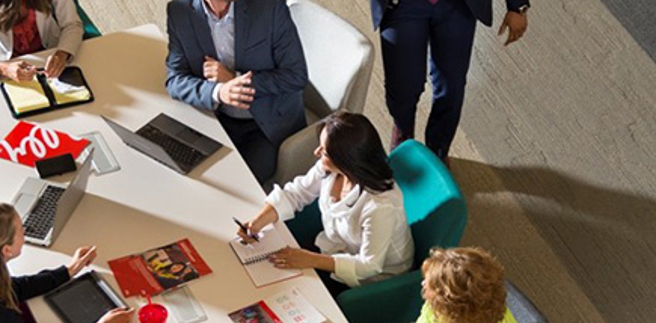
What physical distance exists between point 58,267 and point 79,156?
0.61 metres

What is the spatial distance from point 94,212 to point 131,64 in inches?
35.3

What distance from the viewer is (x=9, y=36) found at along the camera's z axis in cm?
552

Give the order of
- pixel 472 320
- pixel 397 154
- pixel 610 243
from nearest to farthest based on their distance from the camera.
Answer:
pixel 472 320, pixel 397 154, pixel 610 243

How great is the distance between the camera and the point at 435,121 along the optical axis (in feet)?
20.0

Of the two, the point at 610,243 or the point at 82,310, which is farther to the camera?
the point at 610,243

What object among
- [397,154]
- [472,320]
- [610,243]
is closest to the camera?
[472,320]

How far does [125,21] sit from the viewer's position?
6.90 m

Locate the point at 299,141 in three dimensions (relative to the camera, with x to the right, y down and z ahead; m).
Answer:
(-0.11, -0.08, 5.26)

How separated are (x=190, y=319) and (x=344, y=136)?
0.81 m

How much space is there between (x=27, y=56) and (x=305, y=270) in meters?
1.63

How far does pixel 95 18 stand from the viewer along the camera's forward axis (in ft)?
22.6

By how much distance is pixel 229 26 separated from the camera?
5.30 meters

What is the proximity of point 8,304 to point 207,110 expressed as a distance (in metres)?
1.40

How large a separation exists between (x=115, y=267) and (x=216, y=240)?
1.25 ft

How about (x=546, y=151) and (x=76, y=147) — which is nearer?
(x=76, y=147)

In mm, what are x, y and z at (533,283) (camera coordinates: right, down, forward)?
(876, 523, 5862)

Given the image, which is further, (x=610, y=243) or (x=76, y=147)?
(x=610, y=243)

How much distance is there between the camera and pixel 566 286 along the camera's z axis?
5.86 metres

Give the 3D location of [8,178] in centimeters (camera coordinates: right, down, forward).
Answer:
(-119, 6, 493)

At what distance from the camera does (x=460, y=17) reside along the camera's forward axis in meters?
5.75

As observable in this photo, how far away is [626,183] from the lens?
249 inches

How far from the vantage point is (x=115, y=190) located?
4932 mm
